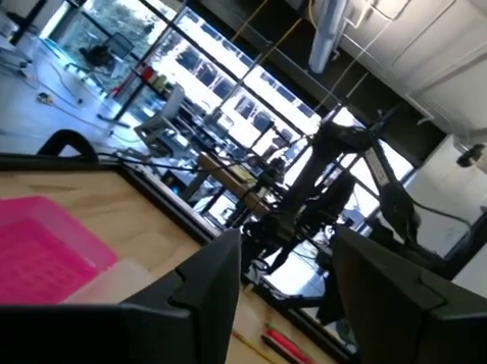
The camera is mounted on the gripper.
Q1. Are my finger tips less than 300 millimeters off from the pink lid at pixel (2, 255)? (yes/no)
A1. No

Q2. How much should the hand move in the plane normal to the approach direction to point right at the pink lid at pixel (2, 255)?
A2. 279 millimeters left, 129 millimeters down

